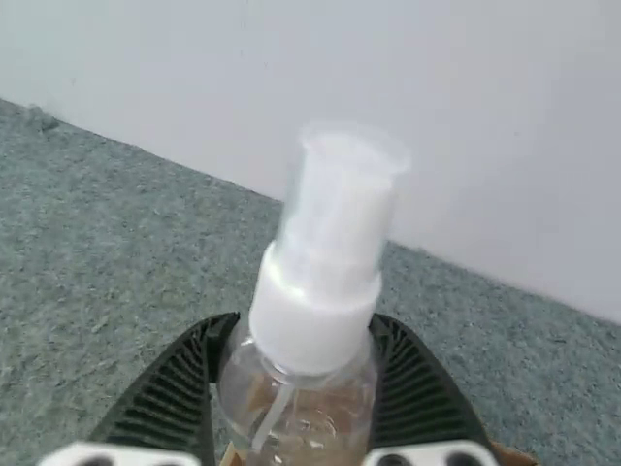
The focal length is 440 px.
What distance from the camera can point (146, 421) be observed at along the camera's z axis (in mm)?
84

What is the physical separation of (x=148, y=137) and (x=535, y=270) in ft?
1.458

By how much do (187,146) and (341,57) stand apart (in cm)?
20.6

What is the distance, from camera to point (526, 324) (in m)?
0.436

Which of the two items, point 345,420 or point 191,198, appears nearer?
point 345,420

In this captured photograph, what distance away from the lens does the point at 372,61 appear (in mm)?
389

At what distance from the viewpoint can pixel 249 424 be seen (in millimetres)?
108

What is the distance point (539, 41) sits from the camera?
0.342 metres

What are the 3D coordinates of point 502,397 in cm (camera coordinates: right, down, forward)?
(16.4, 14.1, 37.4)

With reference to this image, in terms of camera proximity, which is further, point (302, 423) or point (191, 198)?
point (191, 198)

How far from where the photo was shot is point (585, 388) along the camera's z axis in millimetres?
389

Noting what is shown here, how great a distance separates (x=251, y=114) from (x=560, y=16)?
0.278m

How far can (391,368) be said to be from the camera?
0.103 metres

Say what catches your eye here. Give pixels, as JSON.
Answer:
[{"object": "clear bottle", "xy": [296, 409]}]

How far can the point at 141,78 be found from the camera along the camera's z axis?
466 millimetres

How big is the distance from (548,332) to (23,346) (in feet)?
1.478

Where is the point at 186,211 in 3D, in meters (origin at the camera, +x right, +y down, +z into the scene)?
(-0.116, -0.019, 0.426)
